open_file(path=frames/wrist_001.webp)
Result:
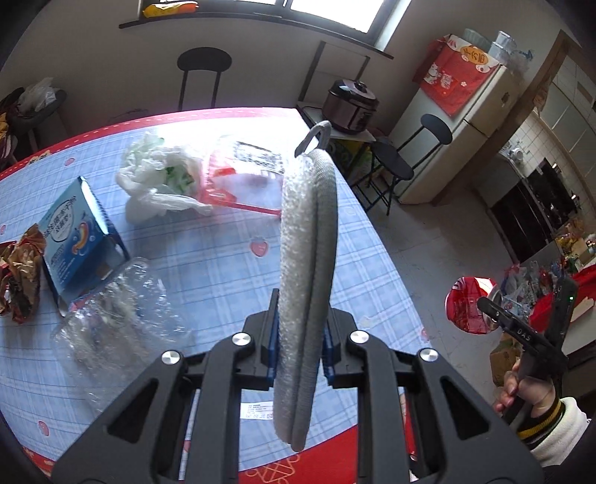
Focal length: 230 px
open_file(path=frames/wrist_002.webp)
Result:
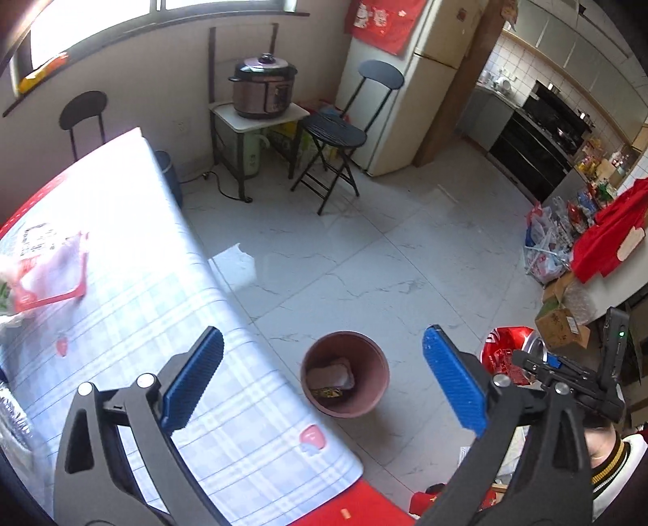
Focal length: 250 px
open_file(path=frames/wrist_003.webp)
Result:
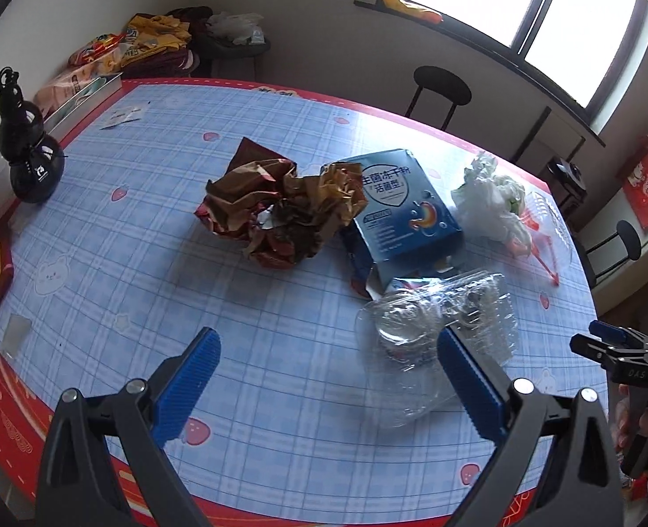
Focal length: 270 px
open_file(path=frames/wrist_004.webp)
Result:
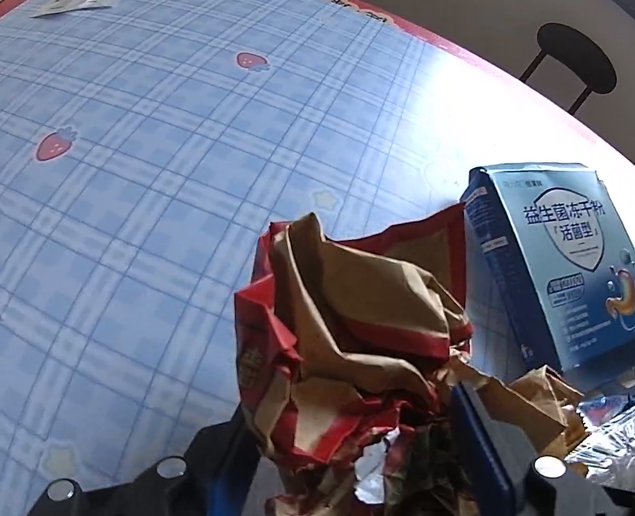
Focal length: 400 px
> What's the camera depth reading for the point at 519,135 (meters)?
0.34
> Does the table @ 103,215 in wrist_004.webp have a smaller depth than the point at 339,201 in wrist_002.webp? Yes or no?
Yes.
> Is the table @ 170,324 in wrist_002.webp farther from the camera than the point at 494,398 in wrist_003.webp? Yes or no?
Yes.
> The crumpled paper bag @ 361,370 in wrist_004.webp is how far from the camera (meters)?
0.10
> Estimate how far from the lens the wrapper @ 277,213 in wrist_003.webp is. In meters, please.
0.24
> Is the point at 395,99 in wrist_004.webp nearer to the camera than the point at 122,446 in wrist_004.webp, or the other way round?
point at 122,446 in wrist_004.webp
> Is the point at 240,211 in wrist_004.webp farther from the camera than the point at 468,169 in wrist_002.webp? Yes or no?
No.
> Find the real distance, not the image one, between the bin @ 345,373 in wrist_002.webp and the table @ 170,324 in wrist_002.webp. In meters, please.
0.72
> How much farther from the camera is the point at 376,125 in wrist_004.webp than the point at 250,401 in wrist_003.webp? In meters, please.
0.08
